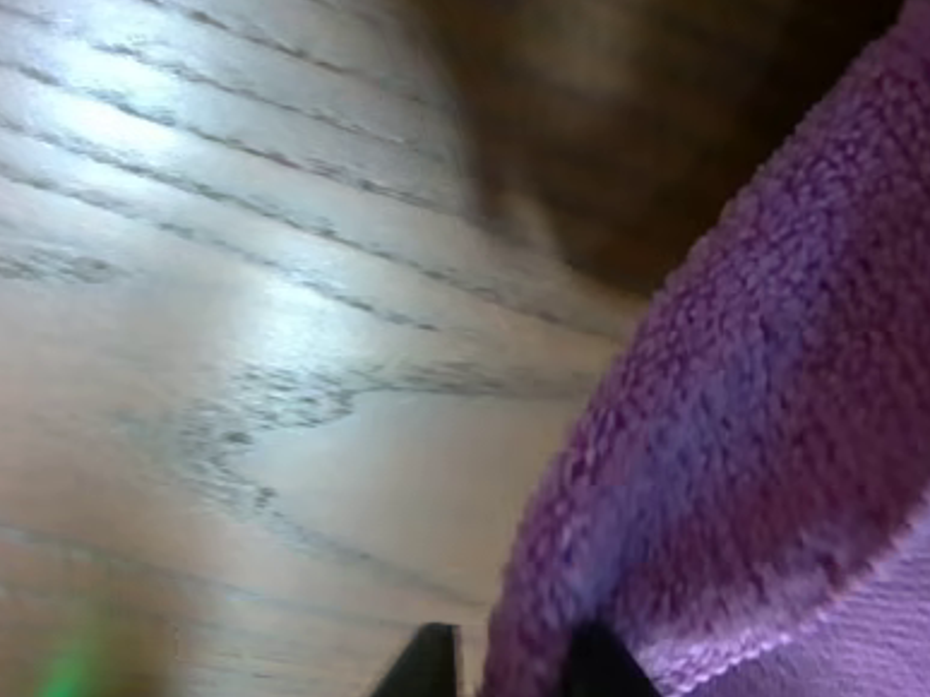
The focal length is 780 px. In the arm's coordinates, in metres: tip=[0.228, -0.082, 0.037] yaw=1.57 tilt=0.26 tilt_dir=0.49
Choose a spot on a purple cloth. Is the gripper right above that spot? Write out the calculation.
Purple cloth: at (897, 510)
Where the gripper would land: (460, 392)
Error right in the picture ≈ 0.064 m
Error up in the picture ≈ -0.004 m
Picture right, in the arm's axes = (cos(yaw), sin(yaw)) = (cos(1.57), sin(1.57)) = (0.001, 1.000)
Picture up, in the arm's axes = (-sin(yaw), cos(yaw)) = (-1.000, 0.001)
Move = error right × picture right + error up × picture up = 0.064 × (0.001, 1.000) + (-0.004) × (-1.000, 0.001) = (0.004, 0.064) m
New position = tip + move = (0.228, -0.082) + (0.004, 0.064) = (0.232, -0.018) m
Distance to move = √(0.004² + 0.064²) = 0.064 m
Lined up (within 0.02 m)? 0.064 ≥ 0.02, so no
